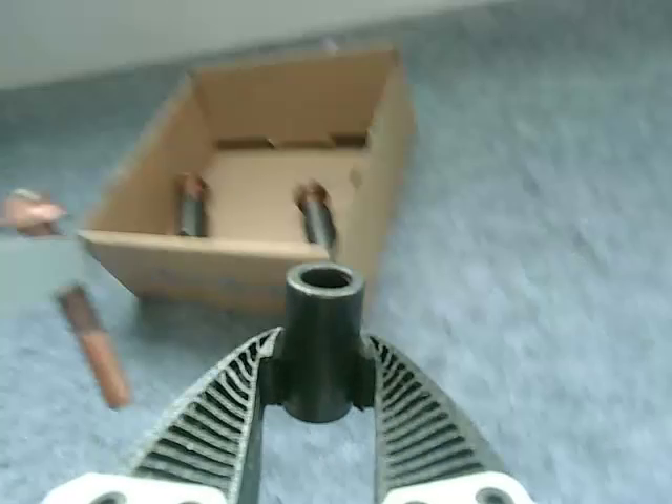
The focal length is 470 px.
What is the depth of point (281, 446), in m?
0.196
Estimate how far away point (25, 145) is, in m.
0.475
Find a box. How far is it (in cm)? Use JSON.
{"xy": [263, 128], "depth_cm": 32.9}
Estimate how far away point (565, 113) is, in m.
0.278
